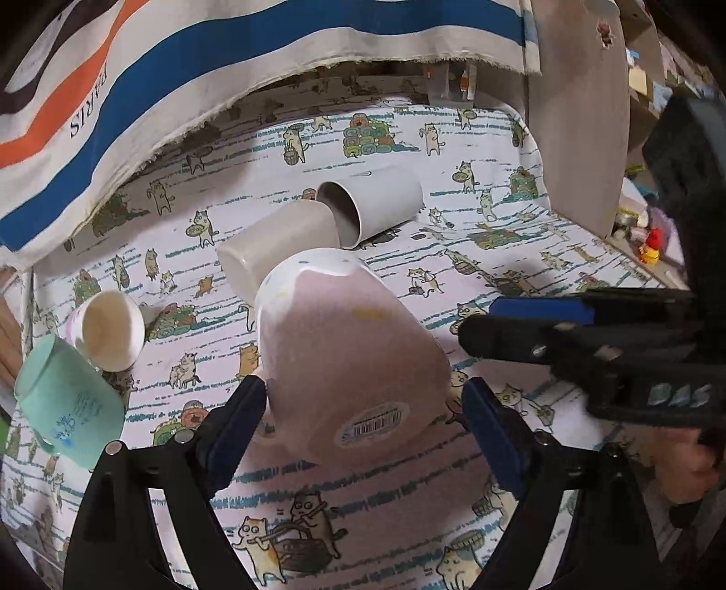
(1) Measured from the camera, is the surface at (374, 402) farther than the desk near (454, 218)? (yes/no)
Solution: No
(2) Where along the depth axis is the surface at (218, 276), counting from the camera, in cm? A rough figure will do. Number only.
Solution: 31
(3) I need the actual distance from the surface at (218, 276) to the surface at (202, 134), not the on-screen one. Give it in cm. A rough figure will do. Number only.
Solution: 26
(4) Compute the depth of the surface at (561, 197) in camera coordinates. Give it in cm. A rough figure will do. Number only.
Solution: 36
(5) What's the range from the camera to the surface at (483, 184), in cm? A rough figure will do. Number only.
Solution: 39
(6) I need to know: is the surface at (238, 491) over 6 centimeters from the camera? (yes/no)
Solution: Yes
